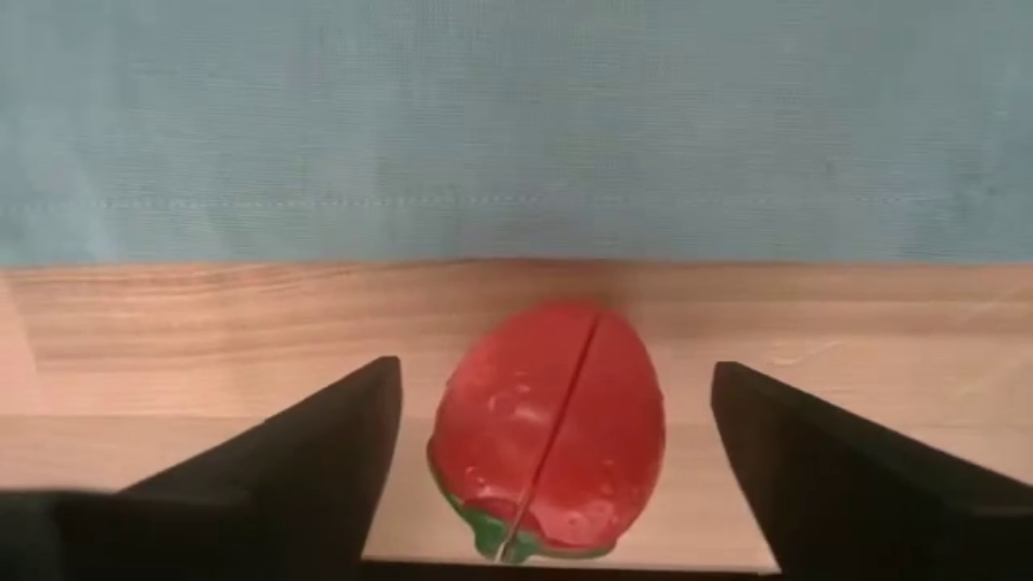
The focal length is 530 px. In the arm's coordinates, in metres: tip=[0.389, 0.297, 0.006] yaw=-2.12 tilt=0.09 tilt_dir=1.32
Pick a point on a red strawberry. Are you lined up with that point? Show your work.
Red strawberry: pixel (546, 441)
Where the gripper would land: (567, 376)
Gap right in the picture ≈ -0.004 m
Gap up in the picture ≈ 0.005 m, ignoring height (the point only appears below the landing spot because of the viewpoint)
Picture right, in the arm's axes = (cos(yaw), sin(yaw)) = (cos(-2.12), sin(-2.12)) = (-0.522, -0.853)
Picture up, in the arm's axes = (-sin(yaw), cos(yaw)) = (0.853, -0.522)
Move = gap right × picture right + gap up × picture up = -0.004 × (-0.522, -0.853) + 0.005 × (0.853, -0.522) = (0.006, 0.001) m
New position = tip + move = (0.389, 0.297) + (0.006, 0.001) = (0.395, 0.298) m
Distance to move = √(0.006² + 0.001²) = 0.006 m
Lined up (within 0.02 m)? 0.006 < 0.02, so yes
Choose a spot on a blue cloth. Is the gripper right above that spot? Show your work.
Blue cloth: pixel (234, 129)
Where the gripper would land: (567, 376)
Gap right in the picture ≈ -0.068 m
Gap up in the picture ≈ 0.048 m
Picture right, in the arm's axes = (cos(yaw), sin(yaw)) = (cos(-2.12), sin(-2.12)) = (-0.522, -0.853)
Picture up, in the arm's axes = (-sin(yaw), cos(yaw)) = (0.853, -0.522)
Move = gap right × picture right + gap up × picture up = -0.068 × (-0.522, -0.853) + 0.048 × (0.853, -0.522) = (0.076, 0.033) m
New position = tip + move = (0.389, 0.297) + (0.076, 0.033) = (0.465, 0.330) m
Distance to move = √(0.076² + 0.033²) = 0.083 m
Lined up (within 0.02 m)? 0.083 ≥ 0.02, so no
